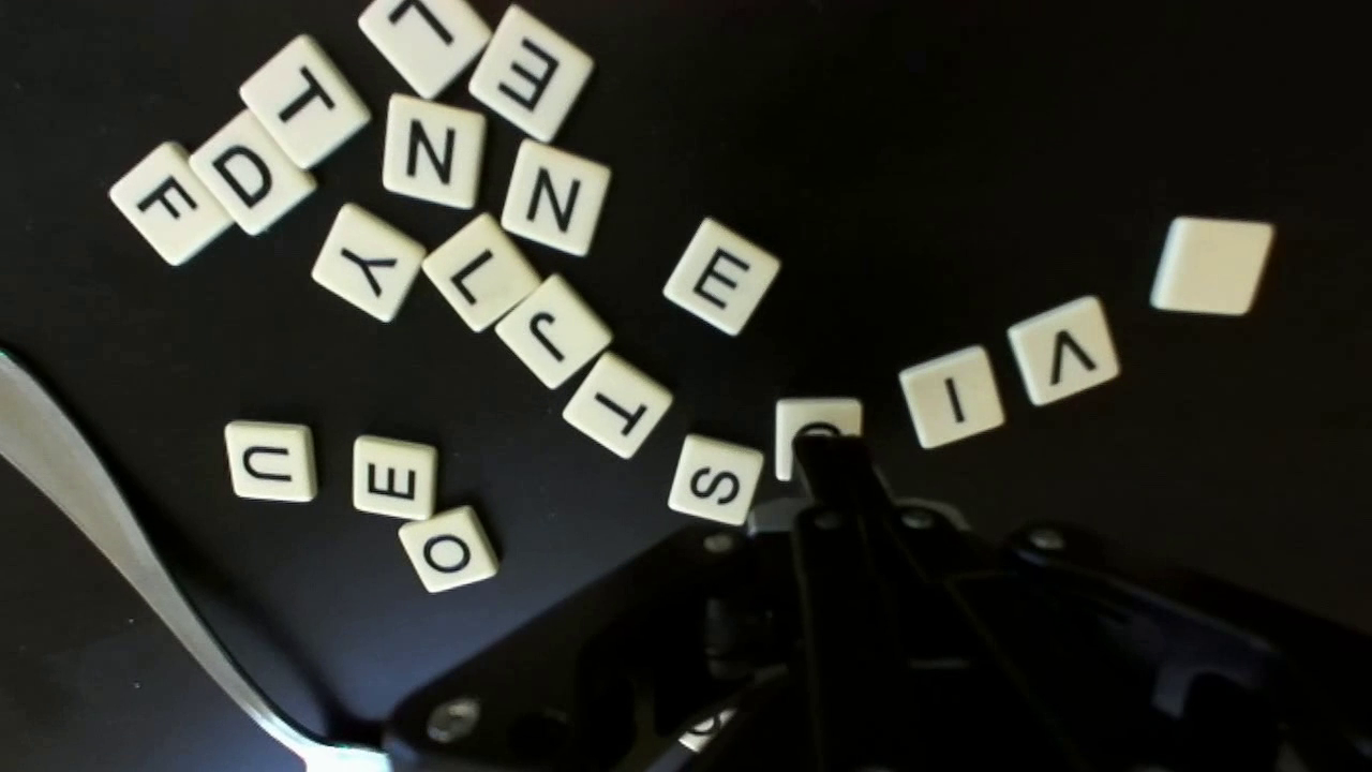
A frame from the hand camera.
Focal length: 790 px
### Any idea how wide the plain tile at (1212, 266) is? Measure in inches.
0.8 in

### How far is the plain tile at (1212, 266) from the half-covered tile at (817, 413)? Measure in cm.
8.6 cm

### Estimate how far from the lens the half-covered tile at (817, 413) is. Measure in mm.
177 mm

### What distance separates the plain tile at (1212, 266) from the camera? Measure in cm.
16.2 cm

